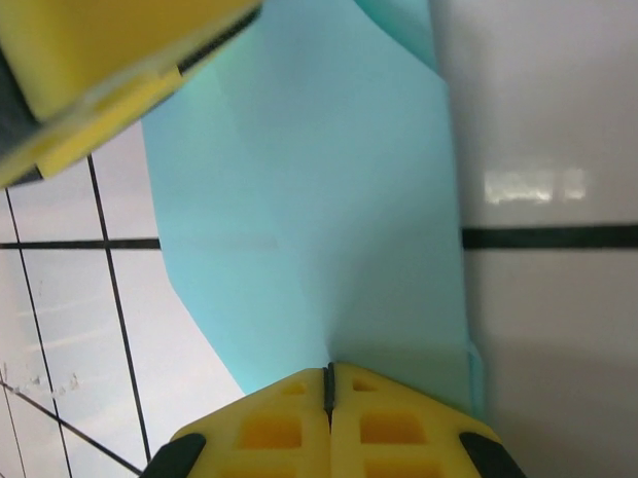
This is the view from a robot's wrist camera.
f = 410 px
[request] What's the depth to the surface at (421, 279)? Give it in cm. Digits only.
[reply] 7.8
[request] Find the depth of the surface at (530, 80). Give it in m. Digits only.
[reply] 0.061
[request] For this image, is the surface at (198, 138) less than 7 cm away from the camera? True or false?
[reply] False
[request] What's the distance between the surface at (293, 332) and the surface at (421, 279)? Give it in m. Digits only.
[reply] 0.039
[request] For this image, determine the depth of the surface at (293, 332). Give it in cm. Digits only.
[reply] 10.2
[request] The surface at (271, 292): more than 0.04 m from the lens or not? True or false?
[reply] True
